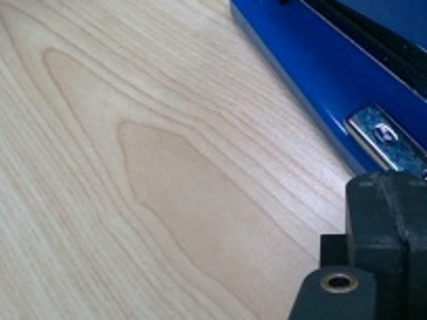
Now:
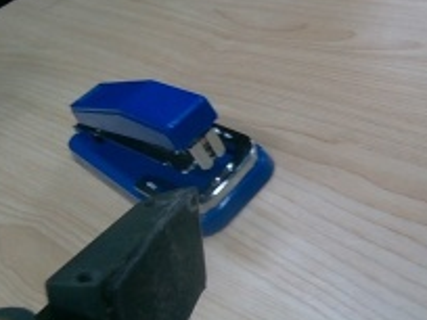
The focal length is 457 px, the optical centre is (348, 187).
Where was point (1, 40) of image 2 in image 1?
out of view
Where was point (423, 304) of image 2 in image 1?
out of view
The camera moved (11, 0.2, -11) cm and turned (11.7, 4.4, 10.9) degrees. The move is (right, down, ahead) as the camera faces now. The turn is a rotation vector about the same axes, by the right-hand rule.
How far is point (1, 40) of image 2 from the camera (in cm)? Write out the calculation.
Same point in image 1: out of view, so can't triangulate
Estimated depth ≈ 42.6 cm
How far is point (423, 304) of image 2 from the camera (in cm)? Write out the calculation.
Same point in image 1: out of view, so can't triangulate
Estimated depth ≈ 17.3 cm
